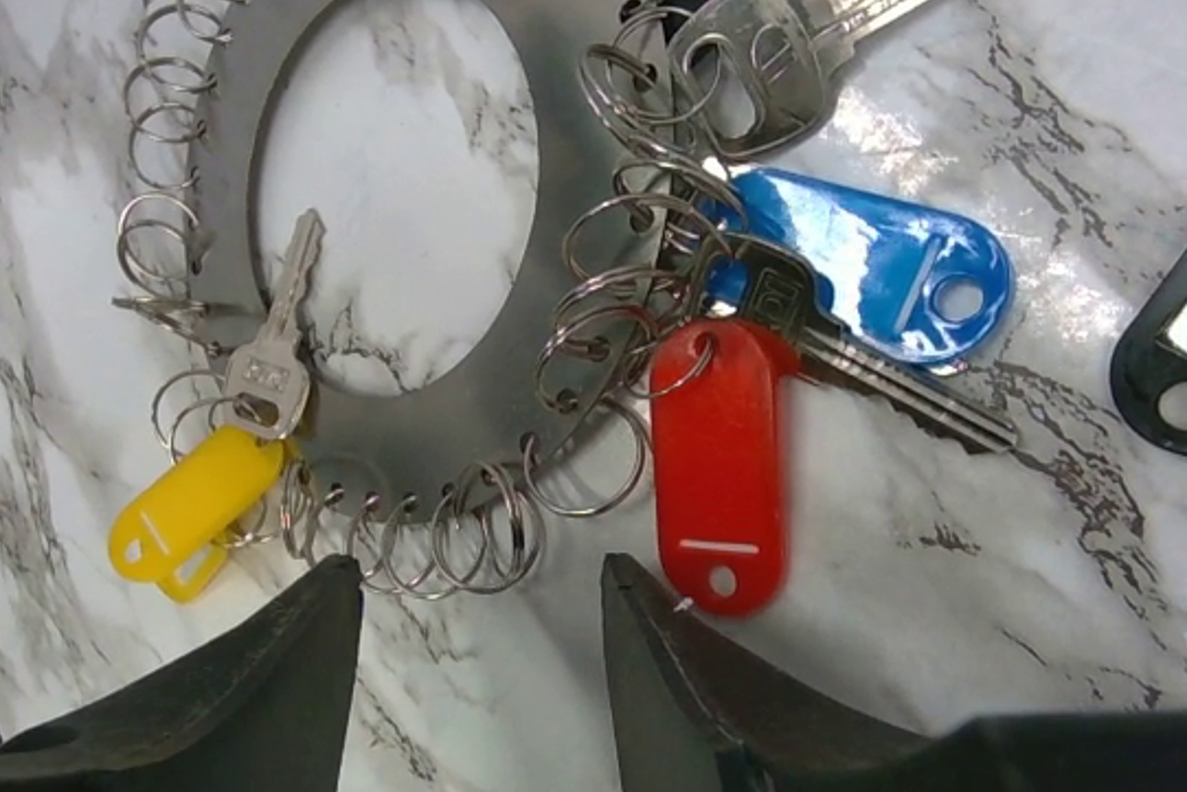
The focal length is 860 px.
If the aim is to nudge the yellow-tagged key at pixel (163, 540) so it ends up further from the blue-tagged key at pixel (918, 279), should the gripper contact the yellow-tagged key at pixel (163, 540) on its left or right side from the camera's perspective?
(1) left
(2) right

2

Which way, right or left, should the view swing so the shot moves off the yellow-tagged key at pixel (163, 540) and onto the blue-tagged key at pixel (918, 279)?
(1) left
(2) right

2

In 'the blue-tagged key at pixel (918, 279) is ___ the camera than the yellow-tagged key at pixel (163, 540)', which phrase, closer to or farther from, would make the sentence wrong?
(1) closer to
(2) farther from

2

